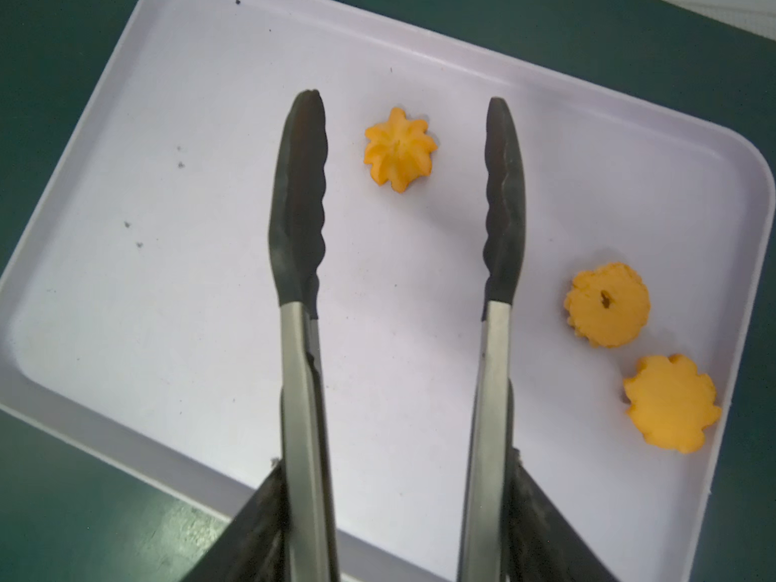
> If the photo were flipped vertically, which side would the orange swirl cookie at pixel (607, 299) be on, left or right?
Right
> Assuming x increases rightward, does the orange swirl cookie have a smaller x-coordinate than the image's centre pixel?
No
